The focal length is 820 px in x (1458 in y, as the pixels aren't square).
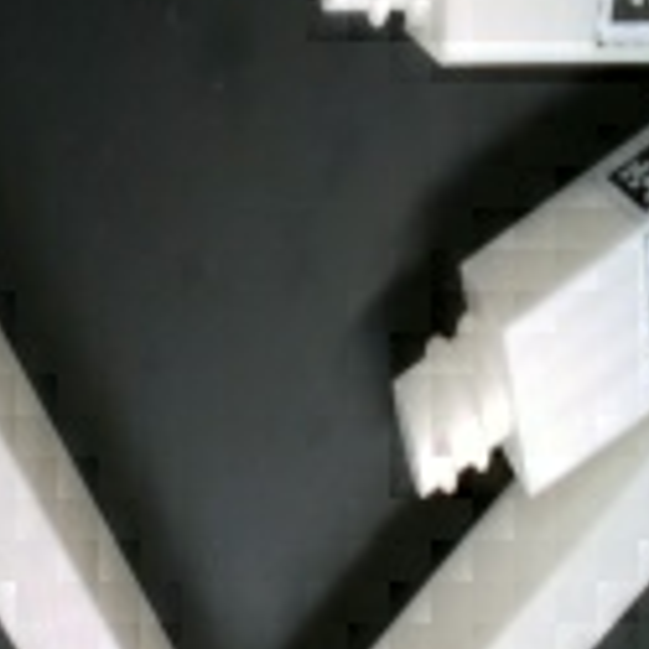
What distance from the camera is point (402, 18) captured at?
22.4cm

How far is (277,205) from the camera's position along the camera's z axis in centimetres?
22.6

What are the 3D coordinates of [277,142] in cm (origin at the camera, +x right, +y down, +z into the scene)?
(-1.3, -2.8, 22.3)

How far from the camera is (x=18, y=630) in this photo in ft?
0.65

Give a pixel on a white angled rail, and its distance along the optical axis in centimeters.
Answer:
(7, 459), 19.1 centimeters

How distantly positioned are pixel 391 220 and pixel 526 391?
0.149ft

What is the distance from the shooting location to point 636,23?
205mm

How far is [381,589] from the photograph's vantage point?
257 millimetres

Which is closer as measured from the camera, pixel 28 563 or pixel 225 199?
pixel 28 563

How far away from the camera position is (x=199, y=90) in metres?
0.22

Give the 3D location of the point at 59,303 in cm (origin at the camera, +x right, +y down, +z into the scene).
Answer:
(-7.2, -0.3, 21.7)

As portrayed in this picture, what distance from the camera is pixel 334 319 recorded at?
0.776ft

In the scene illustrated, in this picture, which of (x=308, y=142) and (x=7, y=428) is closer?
(x=7, y=428)

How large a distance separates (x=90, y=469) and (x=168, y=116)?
0.202 feet

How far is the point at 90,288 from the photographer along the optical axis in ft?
0.72

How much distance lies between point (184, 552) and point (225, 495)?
16 mm

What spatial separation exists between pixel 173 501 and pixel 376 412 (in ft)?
0.20
